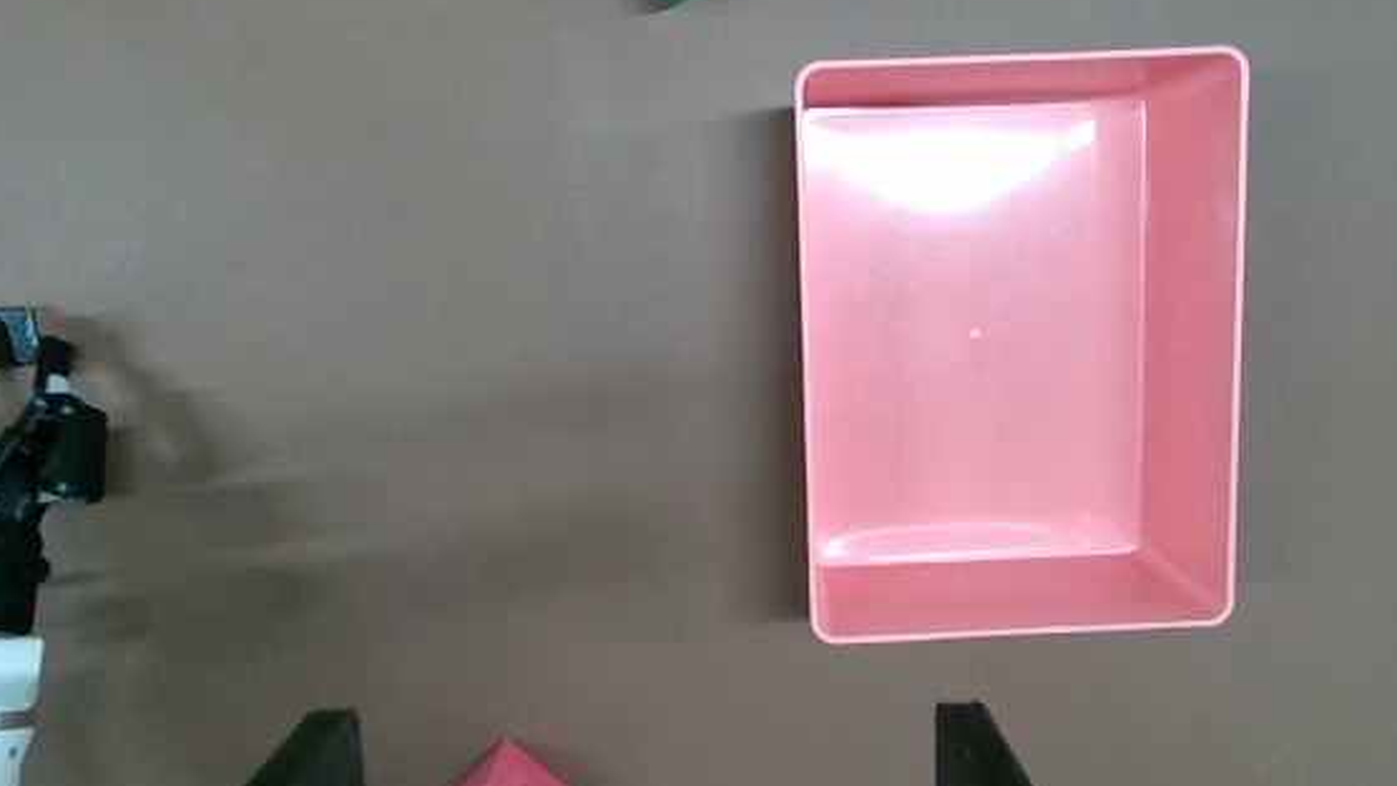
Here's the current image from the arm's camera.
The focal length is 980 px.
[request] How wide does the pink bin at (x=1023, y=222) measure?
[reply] 252 millimetres
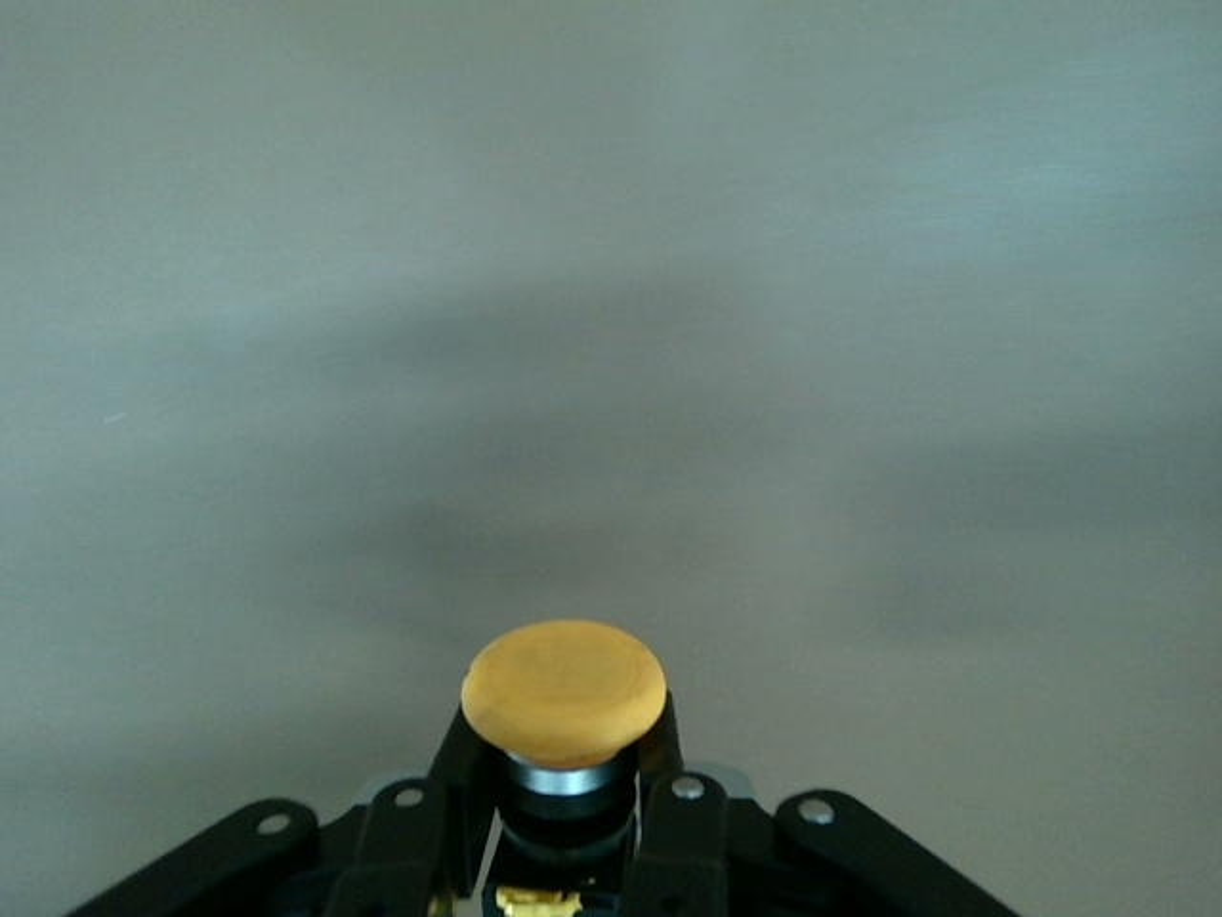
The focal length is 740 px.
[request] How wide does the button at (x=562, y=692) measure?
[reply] 38 millimetres
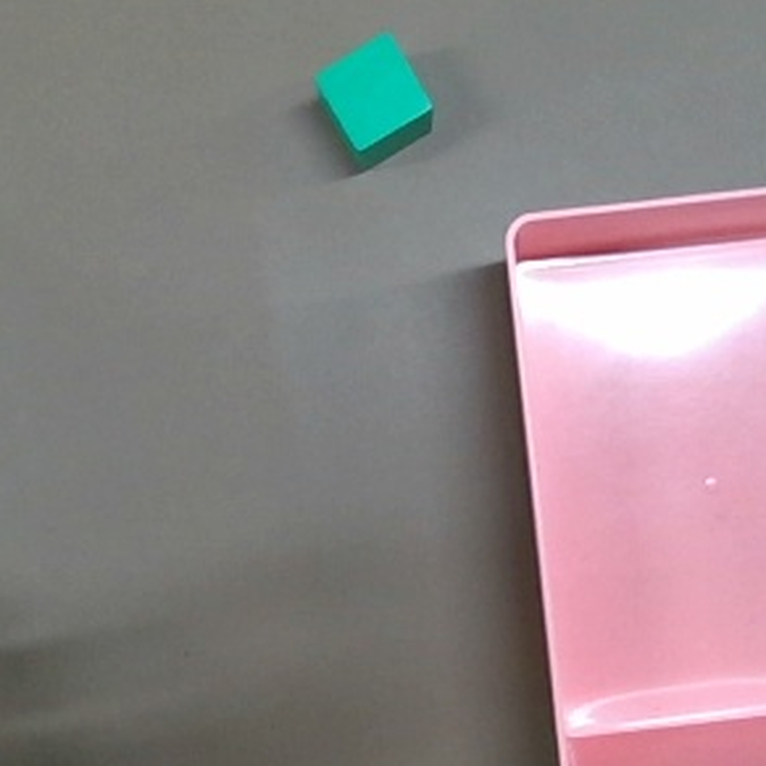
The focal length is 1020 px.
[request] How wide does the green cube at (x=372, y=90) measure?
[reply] 50 millimetres
